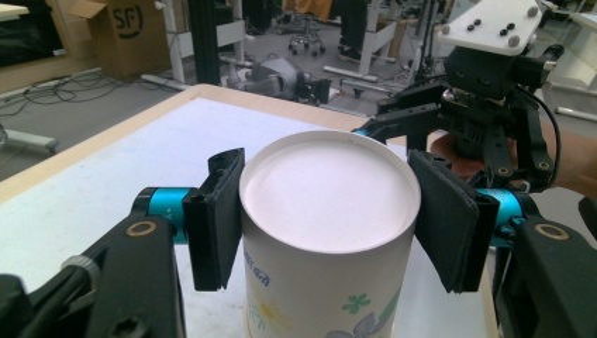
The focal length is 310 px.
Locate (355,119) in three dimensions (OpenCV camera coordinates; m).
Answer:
(0.111, -0.097, 0.597)

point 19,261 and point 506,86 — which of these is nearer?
point 506,86

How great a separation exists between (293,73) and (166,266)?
2017mm

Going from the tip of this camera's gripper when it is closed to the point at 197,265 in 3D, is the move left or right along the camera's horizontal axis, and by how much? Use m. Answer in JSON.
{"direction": "left", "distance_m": 0.036}

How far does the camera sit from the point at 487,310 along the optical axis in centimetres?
27.4

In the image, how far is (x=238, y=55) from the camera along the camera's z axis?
2.710m

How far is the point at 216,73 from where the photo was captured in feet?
4.530

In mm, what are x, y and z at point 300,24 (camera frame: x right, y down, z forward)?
(23, -1802, 3805)

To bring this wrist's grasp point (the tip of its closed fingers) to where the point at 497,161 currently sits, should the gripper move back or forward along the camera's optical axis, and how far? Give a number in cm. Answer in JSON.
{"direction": "forward", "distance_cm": 8.1}

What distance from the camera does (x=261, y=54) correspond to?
306.0cm

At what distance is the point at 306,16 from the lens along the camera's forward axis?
10.147 feet

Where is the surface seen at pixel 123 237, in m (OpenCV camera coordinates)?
(-0.038, 0.015, 0.066)

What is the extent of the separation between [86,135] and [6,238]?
158.0 cm

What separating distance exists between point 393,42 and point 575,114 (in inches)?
64.19

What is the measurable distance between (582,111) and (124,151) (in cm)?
328.1

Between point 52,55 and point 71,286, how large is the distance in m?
2.847

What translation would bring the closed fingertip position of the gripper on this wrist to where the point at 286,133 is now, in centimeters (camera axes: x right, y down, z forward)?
(-3.0, -6.8, 40.0)

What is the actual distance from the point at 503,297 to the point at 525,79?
176 millimetres

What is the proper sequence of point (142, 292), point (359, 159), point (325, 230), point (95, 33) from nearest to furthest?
point (142, 292) < point (325, 230) < point (359, 159) < point (95, 33)

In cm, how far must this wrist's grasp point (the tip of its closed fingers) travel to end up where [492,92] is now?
16.4

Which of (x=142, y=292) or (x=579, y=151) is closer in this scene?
(x=142, y=292)

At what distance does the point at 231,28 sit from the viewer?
7.972ft

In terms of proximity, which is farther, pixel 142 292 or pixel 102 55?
pixel 102 55

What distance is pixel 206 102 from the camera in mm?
593

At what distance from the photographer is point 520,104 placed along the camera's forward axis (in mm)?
211

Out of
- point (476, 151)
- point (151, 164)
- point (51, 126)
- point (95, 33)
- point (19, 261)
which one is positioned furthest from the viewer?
point (95, 33)

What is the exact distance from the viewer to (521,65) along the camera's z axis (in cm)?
19.0
